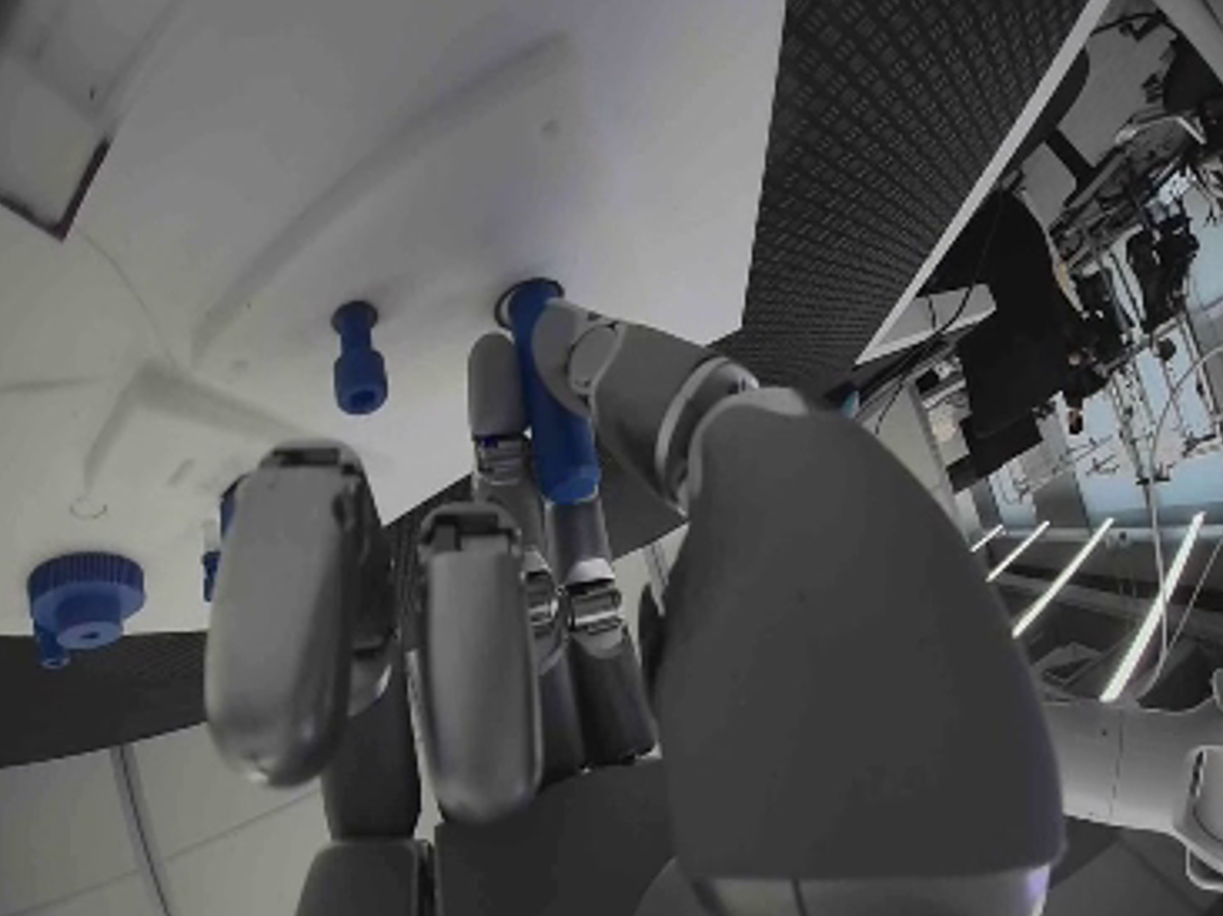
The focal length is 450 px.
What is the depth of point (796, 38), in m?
0.093
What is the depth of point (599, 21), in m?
0.069
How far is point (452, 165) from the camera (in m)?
0.079
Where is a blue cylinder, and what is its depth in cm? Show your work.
Position in the image: (359, 372)
Edges: (357, 302), (362, 412)
Size in pixels = √((362 - 357)² + (412 - 302)²) = 110 px
Actual size ≈ 2.2 cm
Depth = focal length · actual size / size in pixels = 450 · 2.2 / 110 = 9.0 cm
